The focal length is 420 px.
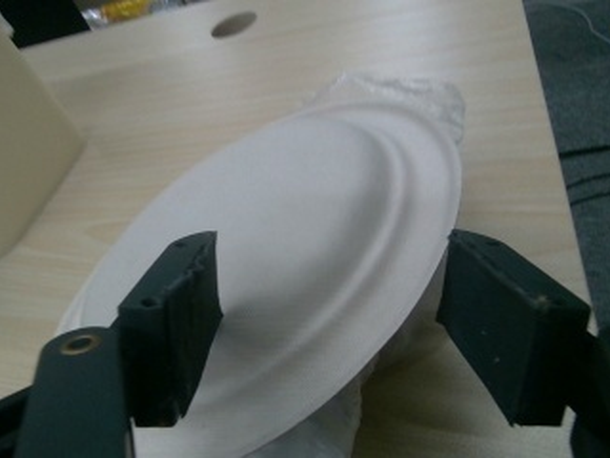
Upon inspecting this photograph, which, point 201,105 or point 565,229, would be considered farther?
point 201,105

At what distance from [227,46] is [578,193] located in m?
0.89

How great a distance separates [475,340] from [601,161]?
112.2 centimetres

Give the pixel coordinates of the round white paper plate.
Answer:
[309, 229]

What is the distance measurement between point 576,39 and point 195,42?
1.34 m

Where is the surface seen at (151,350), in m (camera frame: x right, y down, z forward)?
(-0.027, 0.021, 0.072)

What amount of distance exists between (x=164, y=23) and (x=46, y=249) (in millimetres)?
326

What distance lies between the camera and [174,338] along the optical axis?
2.89 inches

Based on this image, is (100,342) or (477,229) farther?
(477,229)

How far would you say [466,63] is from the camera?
0.878 feet

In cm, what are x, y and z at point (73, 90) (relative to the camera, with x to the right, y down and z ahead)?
(-24.7, -14.8, 43.2)

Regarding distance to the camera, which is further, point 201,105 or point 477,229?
point 201,105

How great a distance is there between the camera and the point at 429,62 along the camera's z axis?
0.918ft

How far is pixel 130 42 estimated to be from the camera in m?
0.47

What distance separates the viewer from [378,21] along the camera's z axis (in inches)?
13.17

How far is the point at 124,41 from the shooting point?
1.575ft

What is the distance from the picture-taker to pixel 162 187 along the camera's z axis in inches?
10.88

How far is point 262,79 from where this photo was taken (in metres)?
0.33
